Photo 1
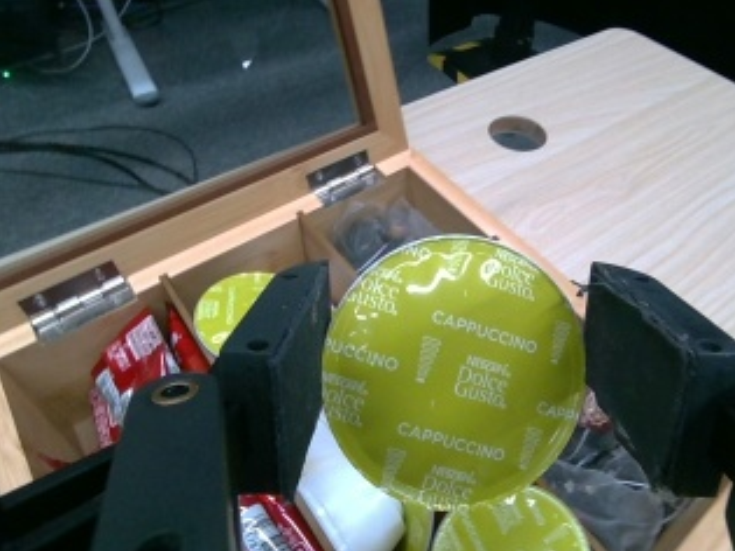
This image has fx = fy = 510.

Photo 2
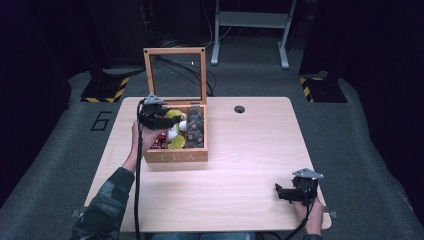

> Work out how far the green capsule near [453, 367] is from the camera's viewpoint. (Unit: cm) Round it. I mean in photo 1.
Approximately 8 cm.
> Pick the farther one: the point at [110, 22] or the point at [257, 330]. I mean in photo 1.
The point at [110, 22].
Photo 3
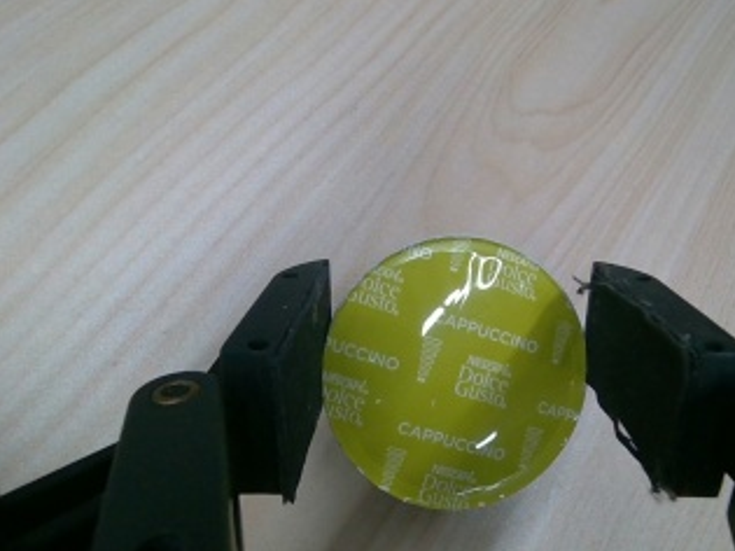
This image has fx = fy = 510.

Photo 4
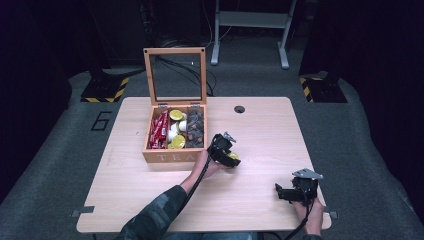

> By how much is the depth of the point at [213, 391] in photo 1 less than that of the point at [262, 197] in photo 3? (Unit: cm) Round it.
8 cm.
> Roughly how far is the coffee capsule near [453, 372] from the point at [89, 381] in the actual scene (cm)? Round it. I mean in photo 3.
Approximately 9 cm.
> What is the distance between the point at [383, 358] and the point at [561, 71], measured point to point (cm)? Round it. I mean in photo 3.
Approximately 14 cm.
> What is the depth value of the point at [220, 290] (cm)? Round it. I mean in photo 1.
Approximately 23 cm.
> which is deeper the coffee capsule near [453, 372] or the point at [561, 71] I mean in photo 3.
The point at [561, 71].
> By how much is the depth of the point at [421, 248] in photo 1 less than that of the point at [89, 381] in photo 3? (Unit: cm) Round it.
4 cm.
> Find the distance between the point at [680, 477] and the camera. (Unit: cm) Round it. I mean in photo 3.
Approximately 7 cm.
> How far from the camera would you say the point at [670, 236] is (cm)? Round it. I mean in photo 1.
Approximately 35 cm.
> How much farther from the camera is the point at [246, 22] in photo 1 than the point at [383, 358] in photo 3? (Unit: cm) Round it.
183 cm.
